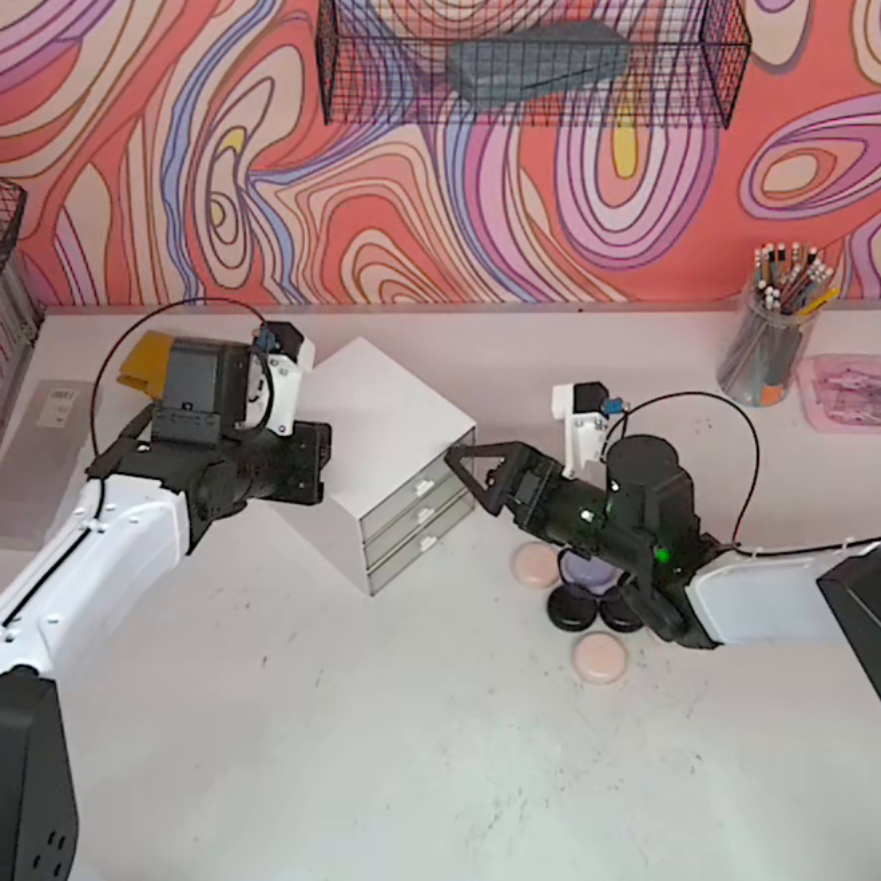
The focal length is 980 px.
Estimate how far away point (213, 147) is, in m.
1.09
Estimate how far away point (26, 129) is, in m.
1.06
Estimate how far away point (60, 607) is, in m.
0.51
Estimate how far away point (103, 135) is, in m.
1.07
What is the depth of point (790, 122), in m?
1.08
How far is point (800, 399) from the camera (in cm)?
113.2
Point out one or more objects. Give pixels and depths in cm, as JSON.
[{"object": "white drawer cabinet", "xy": [387, 492], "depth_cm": 88.6}, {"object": "pink earphone case front", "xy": [594, 650], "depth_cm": 92.8}, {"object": "black earphone case", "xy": [570, 607], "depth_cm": 95.2}, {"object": "clear plastic box", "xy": [55, 425], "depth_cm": 108.3}, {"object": "mesh pen holder cup", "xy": [768, 350], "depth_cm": 108.7}, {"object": "pink transparent pencil case", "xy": [848, 391], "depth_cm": 113.3}]
